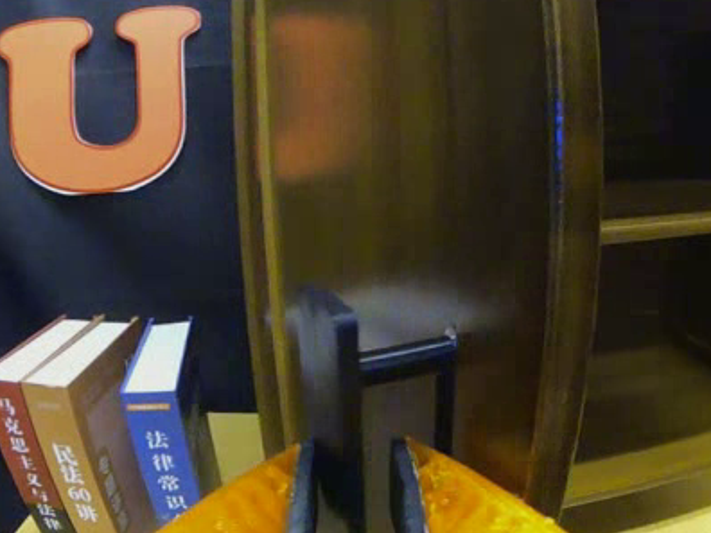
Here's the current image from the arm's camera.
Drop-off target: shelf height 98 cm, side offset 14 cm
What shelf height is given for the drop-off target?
The shelf height given is 98 cm.

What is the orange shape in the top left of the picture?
A letter U

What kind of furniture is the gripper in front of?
A dark wooden cabinet

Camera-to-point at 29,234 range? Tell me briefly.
I'd estimate 78.6 cm.

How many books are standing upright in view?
There are three books.

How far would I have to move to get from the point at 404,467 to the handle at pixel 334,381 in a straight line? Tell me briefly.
approx 2.9 cm

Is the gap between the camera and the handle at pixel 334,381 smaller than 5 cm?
No

